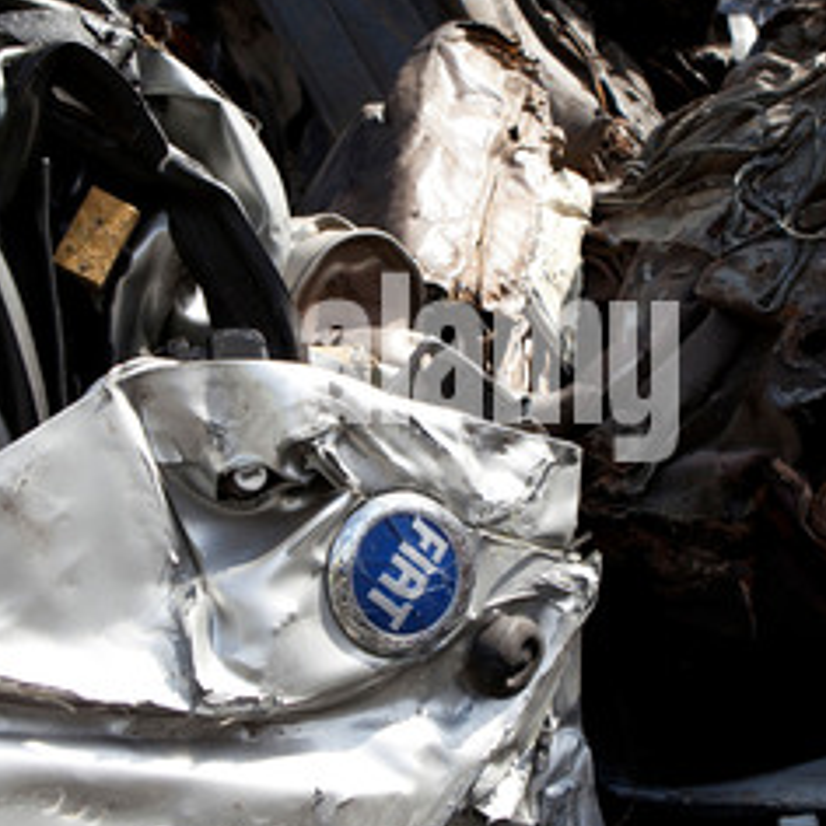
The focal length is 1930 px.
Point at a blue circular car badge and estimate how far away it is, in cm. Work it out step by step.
Pixel: (400, 575)
Opposite edges: (386, 652), (414, 495)
Span in the image = sqrt((414 - 386)^2 + (652 - 495)^2) = 159 px
Actual span: about 8.5 cm
Depth = focal length * actual span / span in the image = 1930 * 8.5 / 159 = 103.2 cm
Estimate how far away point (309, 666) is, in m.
0.994
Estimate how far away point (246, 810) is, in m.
0.967
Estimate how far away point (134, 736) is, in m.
0.957
